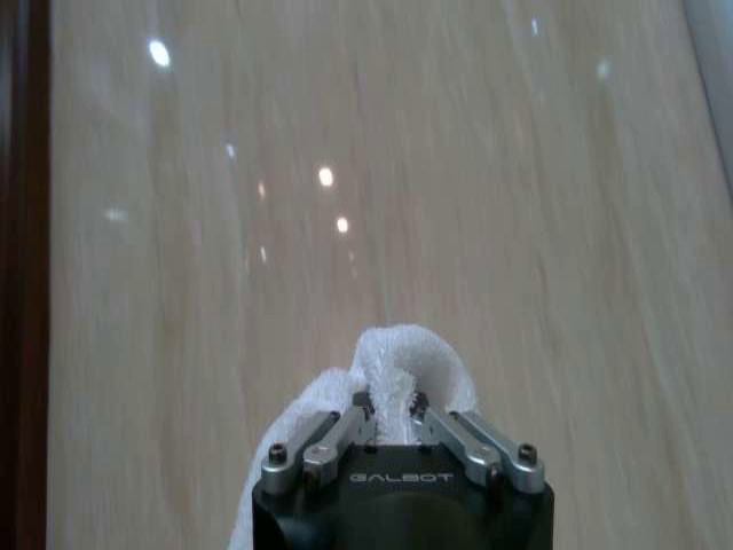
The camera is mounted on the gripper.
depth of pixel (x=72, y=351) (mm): 263
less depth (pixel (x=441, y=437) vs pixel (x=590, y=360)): pixel (x=441, y=437)
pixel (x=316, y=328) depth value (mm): 261
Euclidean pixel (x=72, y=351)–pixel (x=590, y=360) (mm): 364
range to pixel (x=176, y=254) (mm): 272
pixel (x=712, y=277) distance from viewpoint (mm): 260
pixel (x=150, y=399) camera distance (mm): 256
